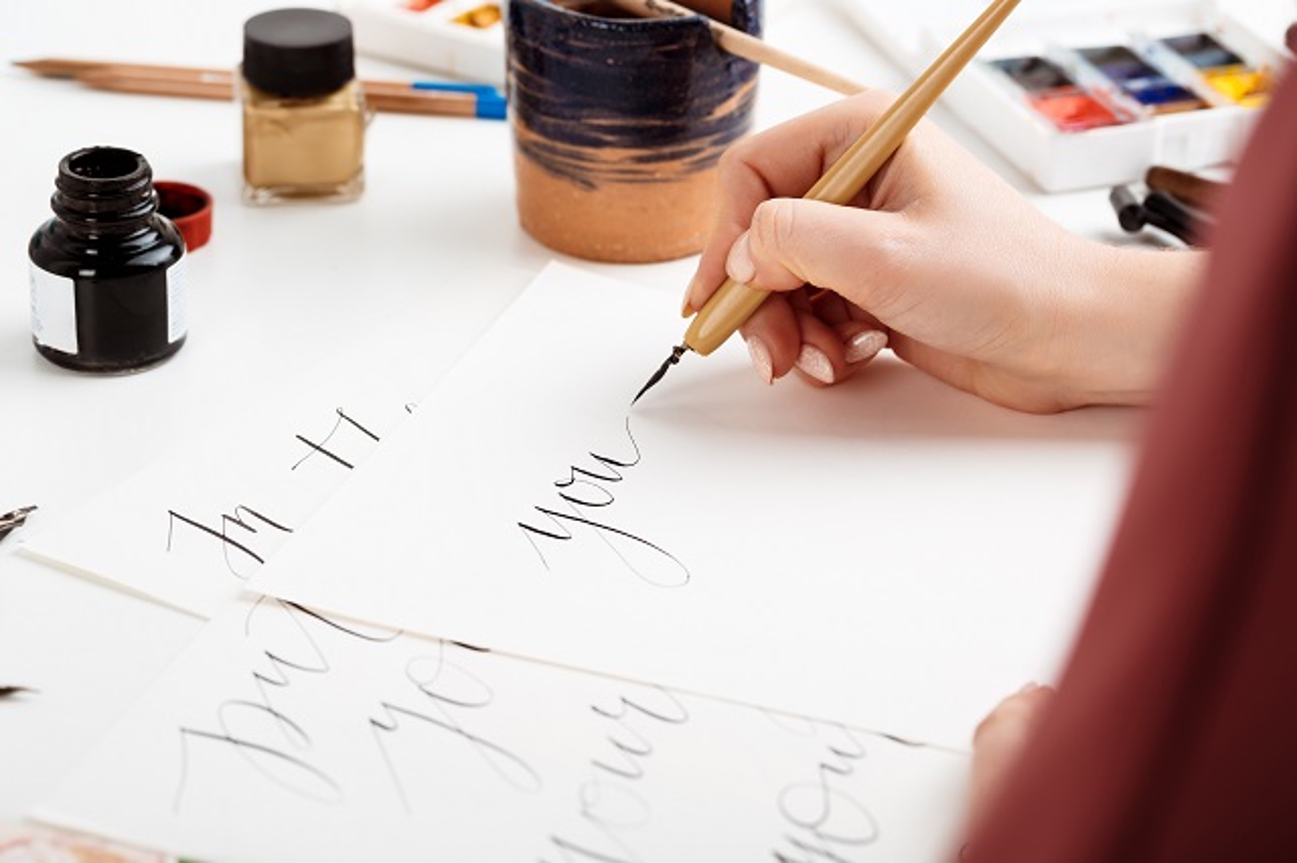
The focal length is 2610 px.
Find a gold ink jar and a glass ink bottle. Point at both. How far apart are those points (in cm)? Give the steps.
Gold ink jar: pixel (300, 108), depth ≈ 81.7 cm
Glass ink bottle: pixel (106, 268), depth ≈ 71.4 cm
Difference in the image plane ≈ 6.9 cm
Depth difference = 81.7 - 71.4 = 10.3 cm
Straight-line distance = √(difference in the image plane² + depth difference²) = √(6.9² + 10.3²) = 12.4 cm
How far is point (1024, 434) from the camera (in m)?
0.741
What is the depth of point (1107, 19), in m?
0.938
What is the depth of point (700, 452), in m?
0.721
